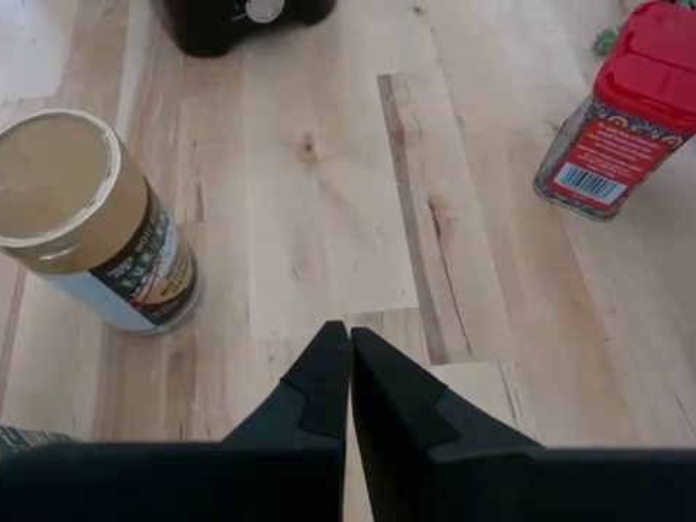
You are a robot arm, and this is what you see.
1. Is the spot at pixel (612, 219) at less than 70 cm from the camera?
yes
2. Distance of the spot at pixel (625, 270) from camera < 10 cm?
no
3. which one closer to camera, the spot at pixel (632, 196) or the spot at pixel (274, 355)? Reply in plain English.
The spot at pixel (274, 355) sits closer.
4. The spot at pixel (444, 164) farther than the spot at pixel (628, 370) by? Reply in plain English.
5.0 cm more distance.
